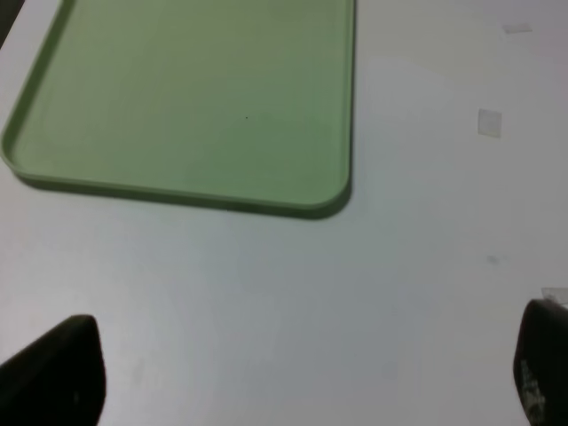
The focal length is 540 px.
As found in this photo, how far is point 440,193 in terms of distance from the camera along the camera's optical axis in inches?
15.60

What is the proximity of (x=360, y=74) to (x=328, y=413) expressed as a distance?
0.278m

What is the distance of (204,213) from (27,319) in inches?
5.16

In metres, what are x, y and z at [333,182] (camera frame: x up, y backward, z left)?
(0.025, -0.397, -0.033)

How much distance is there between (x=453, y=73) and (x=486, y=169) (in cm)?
10.3

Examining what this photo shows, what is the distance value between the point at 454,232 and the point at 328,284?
0.323ft

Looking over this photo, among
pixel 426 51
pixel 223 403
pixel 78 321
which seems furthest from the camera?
pixel 426 51

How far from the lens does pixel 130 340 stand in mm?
335

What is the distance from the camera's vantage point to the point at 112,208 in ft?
1.264

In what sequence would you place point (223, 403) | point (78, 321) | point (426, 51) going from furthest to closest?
point (426, 51), point (223, 403), point (78, 321)

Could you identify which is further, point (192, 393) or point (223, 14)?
point (223, 14)

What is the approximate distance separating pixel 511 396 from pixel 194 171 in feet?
0.843

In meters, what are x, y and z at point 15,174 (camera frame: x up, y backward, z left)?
(0.031, -0.397, 0.199)

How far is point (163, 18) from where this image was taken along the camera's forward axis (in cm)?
48.1

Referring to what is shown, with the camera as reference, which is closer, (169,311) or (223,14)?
(169,311)

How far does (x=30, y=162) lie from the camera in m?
0.398

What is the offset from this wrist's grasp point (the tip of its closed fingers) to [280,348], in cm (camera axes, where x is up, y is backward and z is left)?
(-5.2, -21.2, 0.9)

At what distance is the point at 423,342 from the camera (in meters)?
0.339

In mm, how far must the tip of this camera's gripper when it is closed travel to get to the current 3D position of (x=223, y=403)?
213

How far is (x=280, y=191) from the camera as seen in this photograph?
1.287 feet

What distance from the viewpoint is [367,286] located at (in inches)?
14.11

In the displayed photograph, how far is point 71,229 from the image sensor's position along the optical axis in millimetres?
375

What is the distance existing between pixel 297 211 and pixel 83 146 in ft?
0.555

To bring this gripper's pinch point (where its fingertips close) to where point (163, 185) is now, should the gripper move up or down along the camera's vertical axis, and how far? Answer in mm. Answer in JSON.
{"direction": "up", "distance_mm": 52}

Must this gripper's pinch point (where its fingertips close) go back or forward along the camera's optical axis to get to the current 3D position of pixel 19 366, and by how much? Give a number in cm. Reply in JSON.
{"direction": "back", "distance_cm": 2.5}

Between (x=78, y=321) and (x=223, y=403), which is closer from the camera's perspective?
(x=78, y=321)

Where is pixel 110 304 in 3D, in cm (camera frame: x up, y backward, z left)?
(-5.7, -34.6, 11.4)
